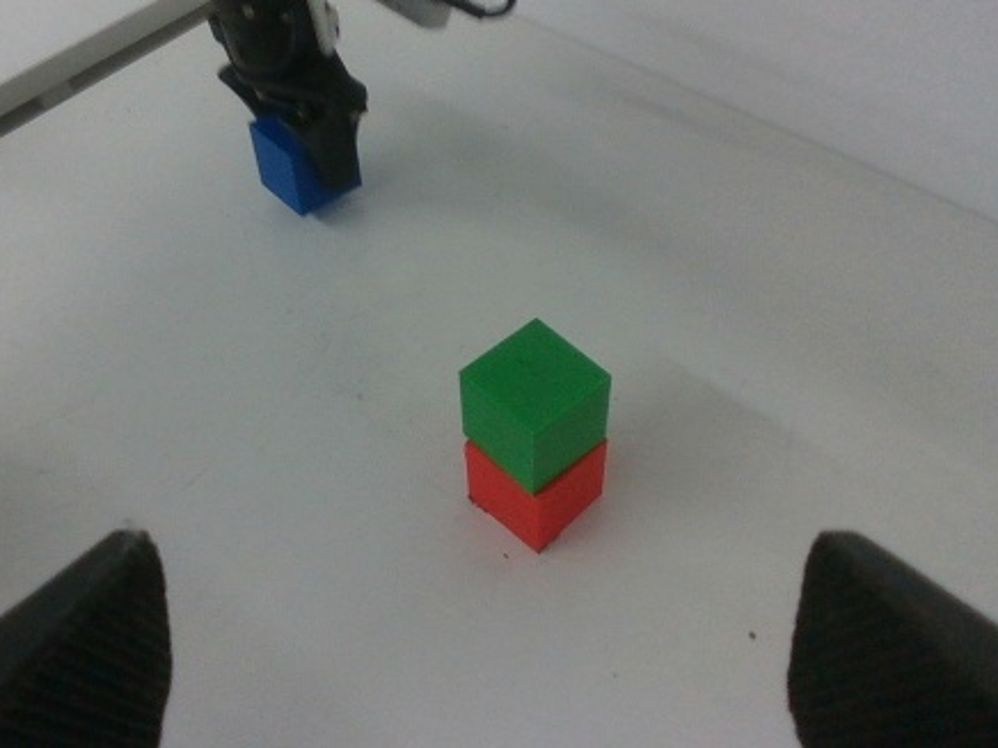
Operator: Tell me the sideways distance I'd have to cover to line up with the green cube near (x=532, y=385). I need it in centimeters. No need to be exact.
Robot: 4cm right or so.
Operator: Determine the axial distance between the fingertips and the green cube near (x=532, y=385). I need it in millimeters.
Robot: About 331mm.
